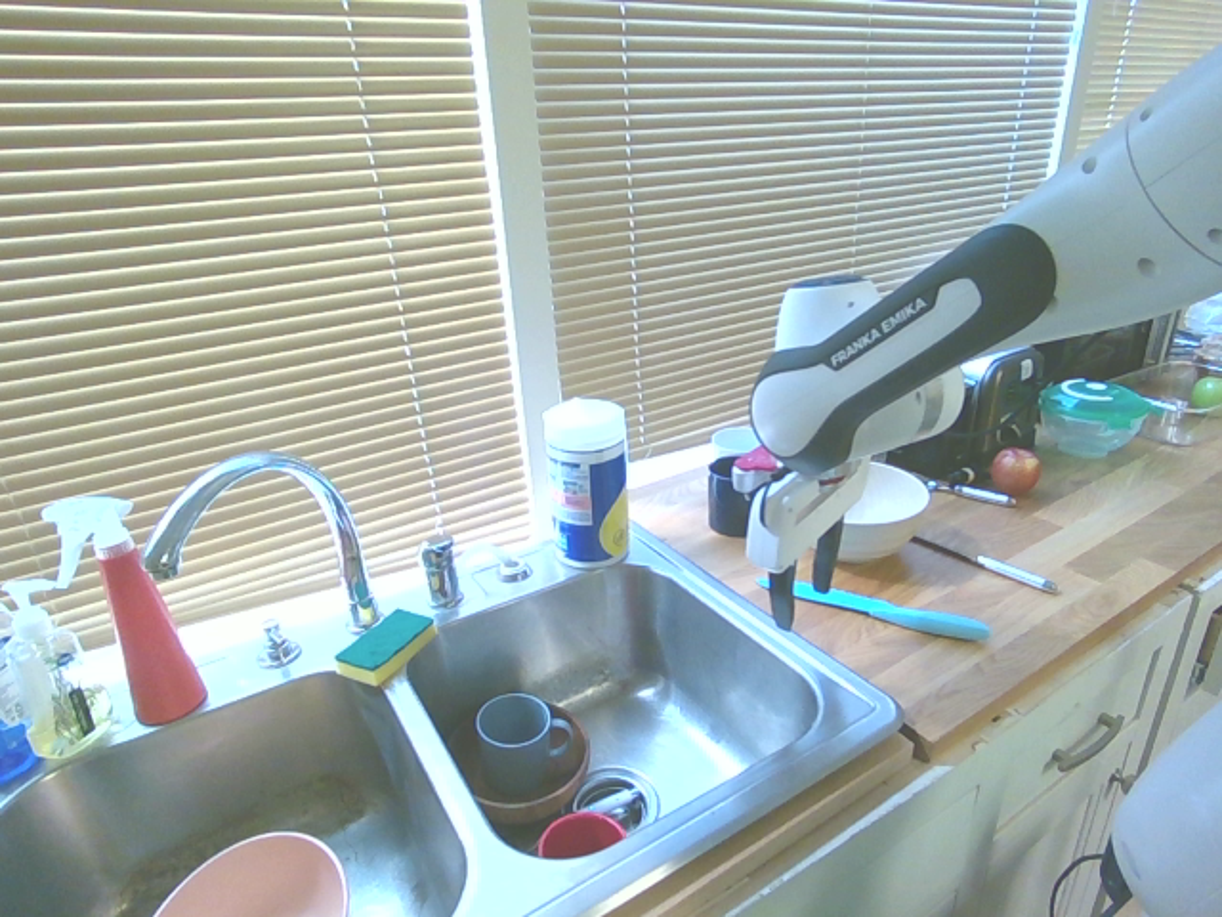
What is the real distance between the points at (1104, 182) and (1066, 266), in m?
0.04
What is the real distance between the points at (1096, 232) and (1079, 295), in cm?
3.4
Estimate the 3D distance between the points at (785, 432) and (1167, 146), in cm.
27.8
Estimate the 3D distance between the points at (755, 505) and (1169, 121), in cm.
40.7
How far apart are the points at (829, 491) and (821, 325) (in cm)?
18.6
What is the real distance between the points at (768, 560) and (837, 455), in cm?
16.5
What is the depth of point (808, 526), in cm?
73.0
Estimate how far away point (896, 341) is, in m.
0.49
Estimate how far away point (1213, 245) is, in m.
0.38
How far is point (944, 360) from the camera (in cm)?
46.8
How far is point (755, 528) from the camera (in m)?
0.70
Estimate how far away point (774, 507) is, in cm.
68.3
